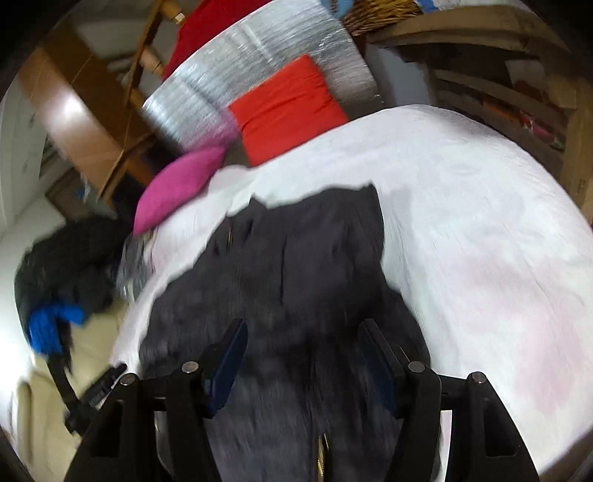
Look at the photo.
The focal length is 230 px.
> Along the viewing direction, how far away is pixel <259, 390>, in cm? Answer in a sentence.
The estimated depth of pixel <259, 390> from the camera is 21.0 cm.
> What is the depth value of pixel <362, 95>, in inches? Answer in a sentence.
Seen from the camera, pixel <362, 95> lies at a depth of 29.2 in.
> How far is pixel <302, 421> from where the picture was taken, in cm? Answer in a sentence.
The z-distance from the camera to pixel <302, 421> is 16.8 cm.
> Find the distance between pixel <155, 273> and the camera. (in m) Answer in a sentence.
Pixel <155, 273> appears at a camera distance of 0.783 m.
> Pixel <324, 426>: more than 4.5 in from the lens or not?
yes
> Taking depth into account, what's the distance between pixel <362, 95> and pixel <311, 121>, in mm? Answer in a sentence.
The distance separating pixel <362, 95> and pixel <311, 121> is roughly 311 mm.
